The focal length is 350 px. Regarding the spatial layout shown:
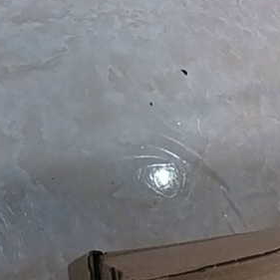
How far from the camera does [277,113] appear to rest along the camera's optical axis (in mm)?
333

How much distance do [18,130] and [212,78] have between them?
0.596ft

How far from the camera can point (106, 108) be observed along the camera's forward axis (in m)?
0.261

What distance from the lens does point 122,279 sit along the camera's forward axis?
9.2cm

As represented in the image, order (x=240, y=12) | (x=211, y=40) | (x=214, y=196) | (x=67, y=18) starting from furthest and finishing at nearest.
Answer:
(x=240, y=12) → (x=211, y=40) → (x=67, y=18) → (x=214, y=196)

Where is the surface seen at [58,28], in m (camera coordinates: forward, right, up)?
(0.278, -0.068, 0.093)

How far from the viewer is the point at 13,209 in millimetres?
204

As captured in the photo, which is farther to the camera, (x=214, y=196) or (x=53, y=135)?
(x=214, y=196)

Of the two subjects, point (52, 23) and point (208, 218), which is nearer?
point (208, 218)

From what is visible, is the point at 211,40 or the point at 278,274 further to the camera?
the point at 211,40

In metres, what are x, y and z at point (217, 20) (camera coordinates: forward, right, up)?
(0.365, 0.087, 0.130)

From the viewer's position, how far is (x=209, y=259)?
11.7 cm

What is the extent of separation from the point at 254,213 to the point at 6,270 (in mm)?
189

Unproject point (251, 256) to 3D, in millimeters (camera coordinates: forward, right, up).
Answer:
(126, 43, -45)

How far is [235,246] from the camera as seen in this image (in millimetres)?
130

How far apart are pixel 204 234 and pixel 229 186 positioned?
1.85 inches

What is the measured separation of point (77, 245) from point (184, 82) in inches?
6.58

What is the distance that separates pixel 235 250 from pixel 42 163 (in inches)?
5.60

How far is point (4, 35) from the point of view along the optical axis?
256 millimetres

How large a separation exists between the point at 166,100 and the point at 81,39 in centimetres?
8.7

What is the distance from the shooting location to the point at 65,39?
276mm

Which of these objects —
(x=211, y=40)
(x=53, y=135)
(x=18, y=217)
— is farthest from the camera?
(x=211, y=40)

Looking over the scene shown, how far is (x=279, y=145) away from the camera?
314mm
